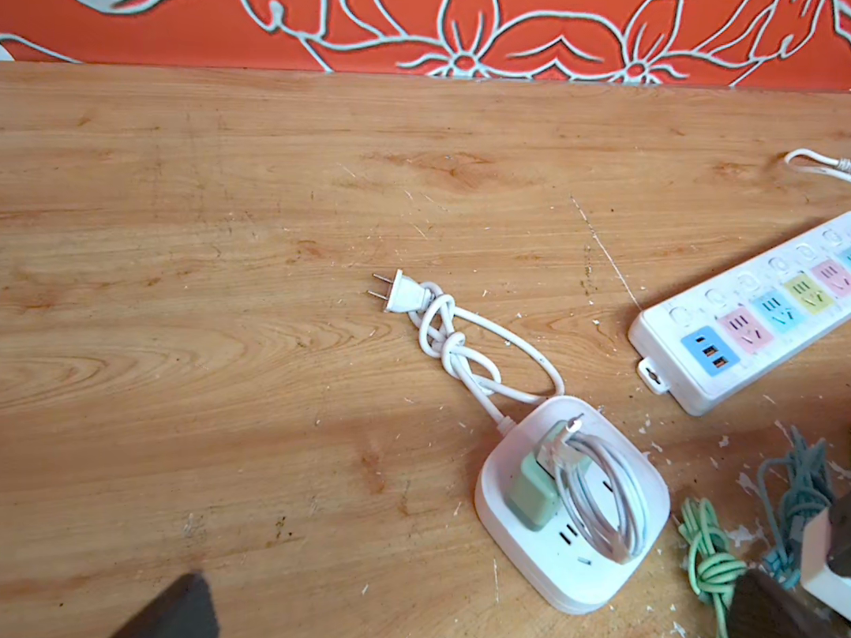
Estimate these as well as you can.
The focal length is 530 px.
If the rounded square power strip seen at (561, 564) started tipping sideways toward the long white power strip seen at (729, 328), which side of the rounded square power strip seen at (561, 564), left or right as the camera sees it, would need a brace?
right
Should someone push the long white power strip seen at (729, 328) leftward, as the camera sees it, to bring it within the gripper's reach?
yes
